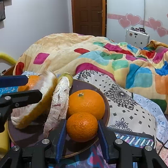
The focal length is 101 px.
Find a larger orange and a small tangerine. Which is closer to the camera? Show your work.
Larger orange: pixel (86, 102), depth ~ 13.8 cm
Small tangerine: pixel (82, 127), depth ~ 9.9 cm
Depths: 9.9 < 13.8
Answer: small tangerine
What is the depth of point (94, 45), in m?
0.633
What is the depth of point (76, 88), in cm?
22.7
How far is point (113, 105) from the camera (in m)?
0.188
